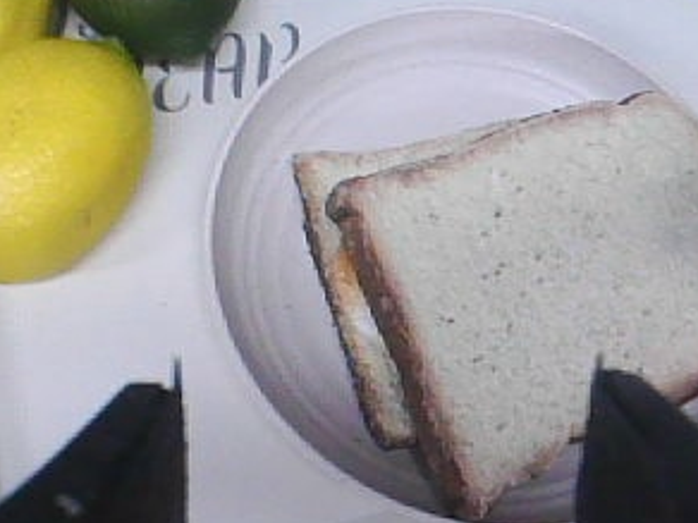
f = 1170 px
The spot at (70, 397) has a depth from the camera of 38.4 cm.
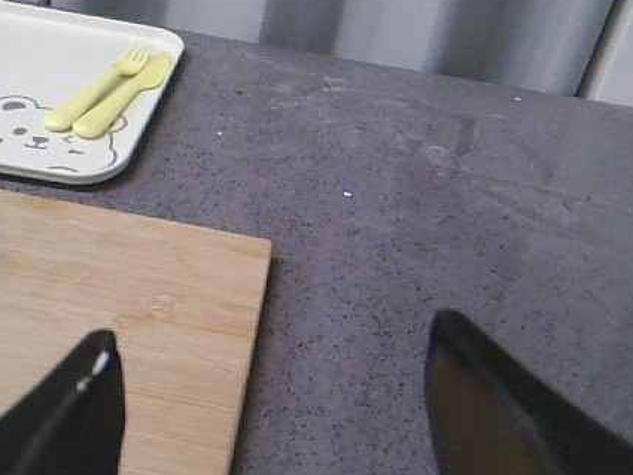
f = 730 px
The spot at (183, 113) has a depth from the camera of 58.8 cm.
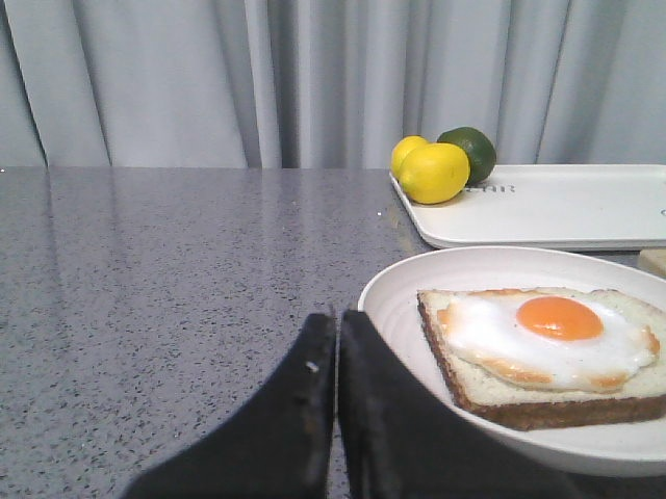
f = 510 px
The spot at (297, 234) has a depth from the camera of 47.1 cm.
